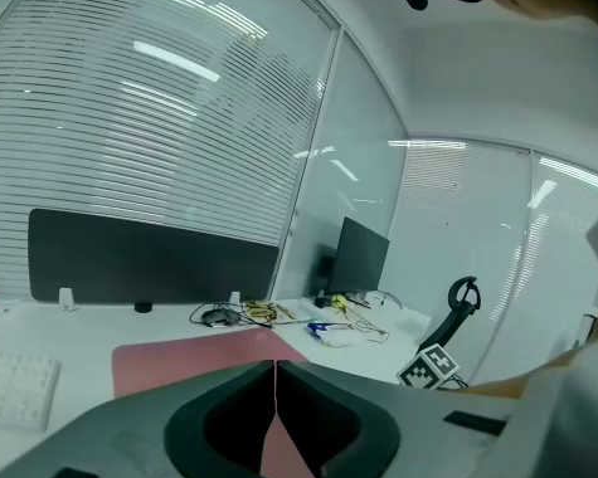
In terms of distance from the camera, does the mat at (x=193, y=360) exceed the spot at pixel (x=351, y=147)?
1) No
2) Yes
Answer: 1
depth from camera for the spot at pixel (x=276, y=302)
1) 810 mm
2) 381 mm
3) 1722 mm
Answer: 1
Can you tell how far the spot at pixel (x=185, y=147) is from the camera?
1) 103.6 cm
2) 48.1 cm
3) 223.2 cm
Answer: 2
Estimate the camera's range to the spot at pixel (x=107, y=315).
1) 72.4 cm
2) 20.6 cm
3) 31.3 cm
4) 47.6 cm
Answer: 3
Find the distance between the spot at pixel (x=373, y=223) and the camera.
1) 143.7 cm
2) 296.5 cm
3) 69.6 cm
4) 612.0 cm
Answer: 1
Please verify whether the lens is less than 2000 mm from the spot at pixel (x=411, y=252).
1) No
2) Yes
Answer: 2
